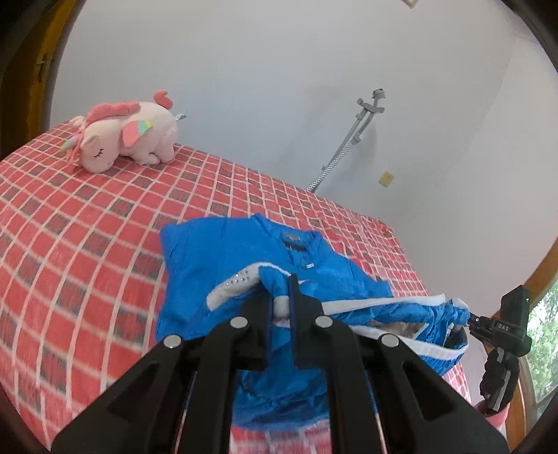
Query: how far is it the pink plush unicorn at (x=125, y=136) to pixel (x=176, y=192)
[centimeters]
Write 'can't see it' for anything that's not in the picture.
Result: 17.8 cm
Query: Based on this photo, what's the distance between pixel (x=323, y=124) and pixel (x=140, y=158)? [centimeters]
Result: 89.1 cm
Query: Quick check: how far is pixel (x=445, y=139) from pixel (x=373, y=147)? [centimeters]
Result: 63.0 cm
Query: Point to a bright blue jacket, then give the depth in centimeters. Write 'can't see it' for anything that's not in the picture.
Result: (x=223, y=259), 30.7 cm
